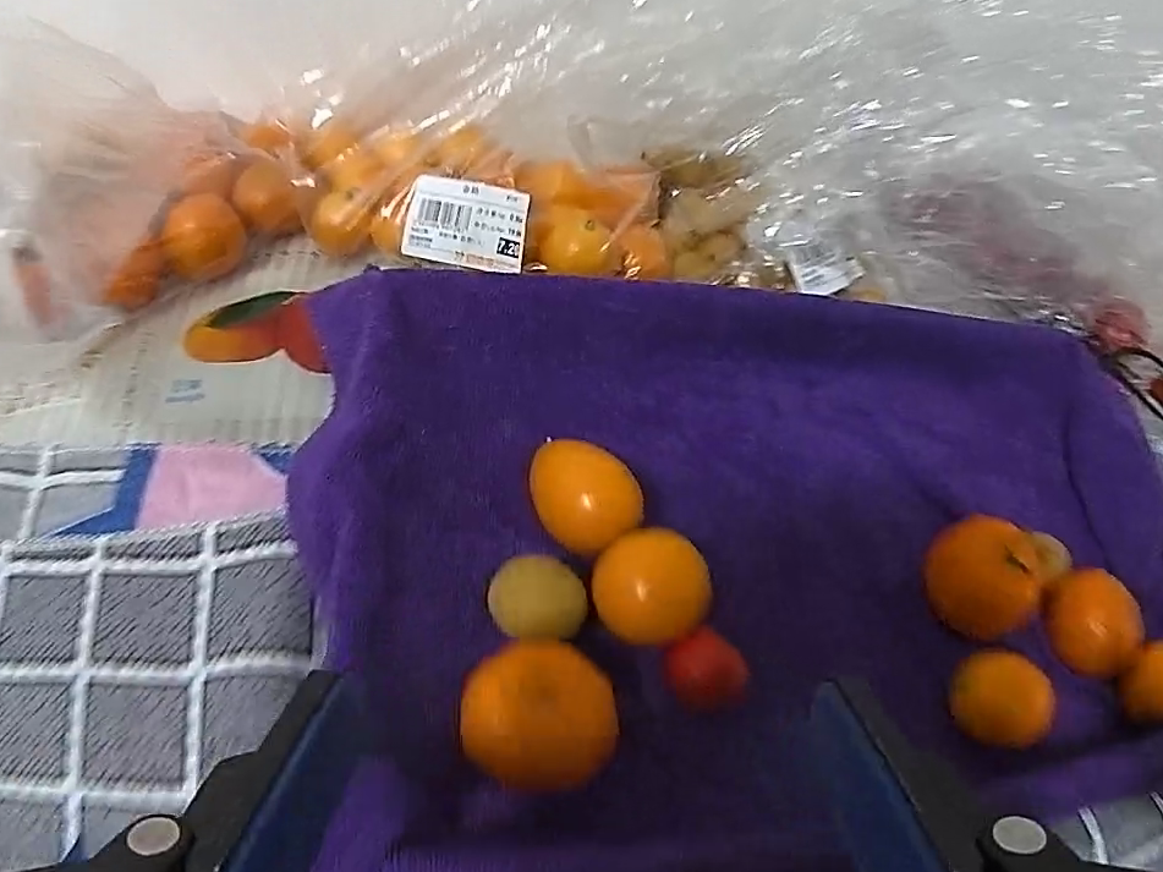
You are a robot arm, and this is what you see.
Question: Which of the purple fleece cloth and the largest orange located at [539, 712] is at the front, depth-wise?
Answer: The largest orange

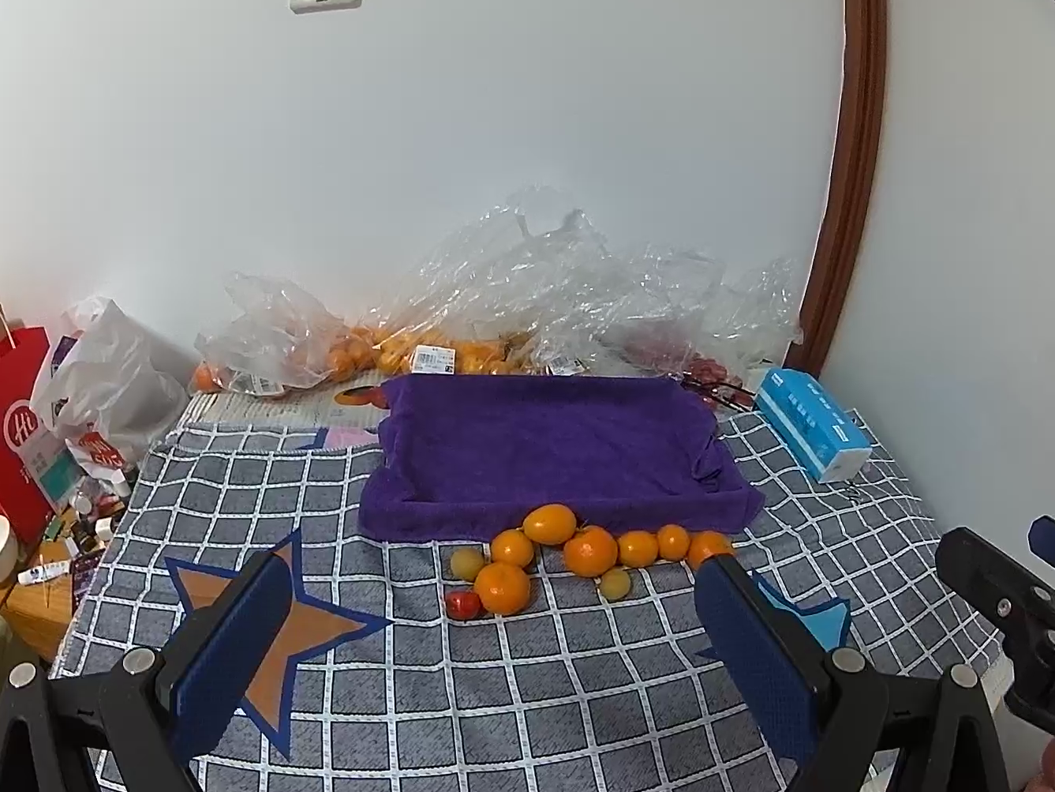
Question: Which of the big orange located at [591, 552] and the purple towel is at the front, depth-wise?
Answer: The big orange

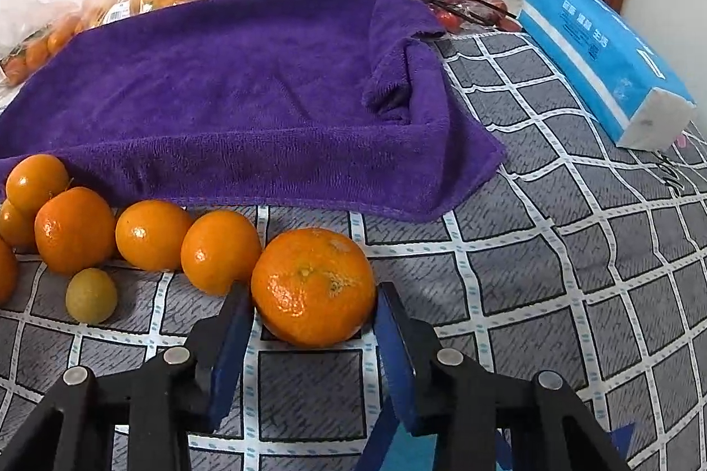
Question: Which of the purple towel located at [298, 95] and the large orange located at [314, 281] is at the front, depth-wise?
Answer: The large orange

